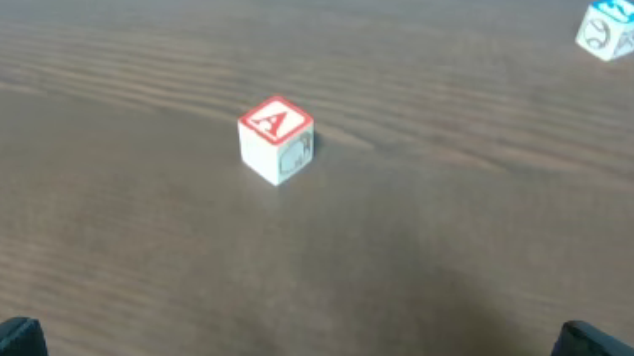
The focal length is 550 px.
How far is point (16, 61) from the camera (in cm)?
38.3
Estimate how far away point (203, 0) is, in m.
0.438
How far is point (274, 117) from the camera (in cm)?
29.4
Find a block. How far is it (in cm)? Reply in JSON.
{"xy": [277, 125], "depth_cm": 28.8}
